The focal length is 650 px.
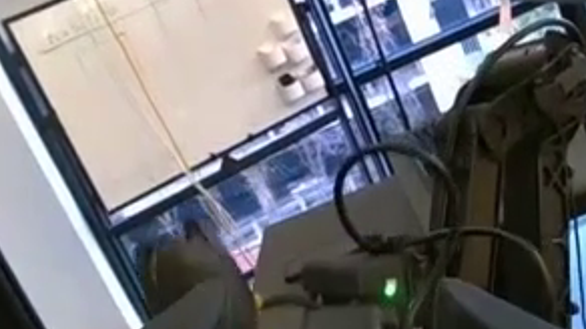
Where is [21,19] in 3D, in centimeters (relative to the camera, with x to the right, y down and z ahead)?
(-121.9, -64.9, 290.9)

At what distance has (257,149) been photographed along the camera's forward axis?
10.267 feet

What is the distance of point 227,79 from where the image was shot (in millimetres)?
3062

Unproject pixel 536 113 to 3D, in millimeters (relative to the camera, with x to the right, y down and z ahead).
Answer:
(182, -38, 492)

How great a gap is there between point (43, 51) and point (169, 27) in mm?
580

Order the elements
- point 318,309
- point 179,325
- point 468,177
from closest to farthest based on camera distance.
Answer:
point 179,325 → point 318,309 → point 468,177

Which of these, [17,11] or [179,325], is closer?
[179,325]

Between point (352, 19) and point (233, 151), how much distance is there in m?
0.874

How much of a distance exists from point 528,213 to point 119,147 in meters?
2.733

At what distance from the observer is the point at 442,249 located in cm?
46.4

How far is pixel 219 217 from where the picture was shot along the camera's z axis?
317.3 centimetres

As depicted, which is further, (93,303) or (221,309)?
(93,303)

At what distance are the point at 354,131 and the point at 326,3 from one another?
637 mm

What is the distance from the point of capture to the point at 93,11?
115.86 inches

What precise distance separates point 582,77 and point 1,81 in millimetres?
3060

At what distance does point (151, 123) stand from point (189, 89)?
24.0 centimetres

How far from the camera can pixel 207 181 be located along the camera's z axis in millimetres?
3132

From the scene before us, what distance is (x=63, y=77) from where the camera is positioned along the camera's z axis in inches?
116.67

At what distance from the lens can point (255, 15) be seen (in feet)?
9.991

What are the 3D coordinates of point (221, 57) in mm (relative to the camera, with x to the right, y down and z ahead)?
(-333, -495, 3043)

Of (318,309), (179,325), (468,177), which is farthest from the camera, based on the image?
(468,177)

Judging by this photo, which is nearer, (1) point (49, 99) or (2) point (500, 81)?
(2) point (500, 81)

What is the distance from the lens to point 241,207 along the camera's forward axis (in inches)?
125.53
